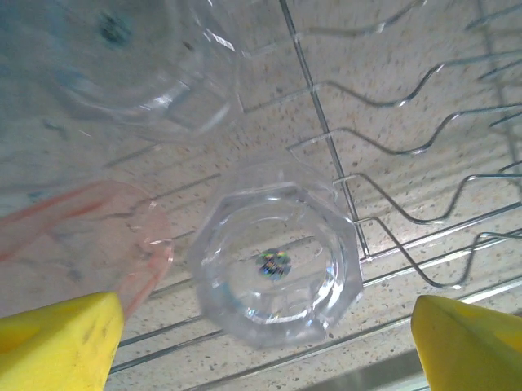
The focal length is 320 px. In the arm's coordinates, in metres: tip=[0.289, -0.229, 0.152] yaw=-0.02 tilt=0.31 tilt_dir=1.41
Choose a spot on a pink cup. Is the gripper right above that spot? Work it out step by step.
Pink cup: at (82, 236)
Going straight down, the gripper lands at: (262, 272)
Offset right in the picture ≈ -0.132 m
Offset up in the picture ≈ -0.020 m (measured in the arm's xy plane; from this camera angle, the point appears above the landing spot)
Picture right, in the arm's axes = (cos(yaw), sin(yaw)) = (cos(-0.02), sin(-0.02)) = (1.000, -0.020)
Picture up, in the arm's axes = (-sin(yaw), cos(yaw)) = (0.020, 1.000)
Move = offset right × picture right + offset up × picture up = -0.132 × (1.000, -0.020) + (-0.020) × (0.020, 1.000) = (-0.132, -0.017) m
Goal = tip + move = (0.289, -0.229) + (-0.132, -0.017) = (0.157, -0.246) m
Length of the move = √((-0.132)² + (-0.017)²) = 0.133 m
Lined up (within 0.02 m)? 0.133 ≥ 0.02, so no
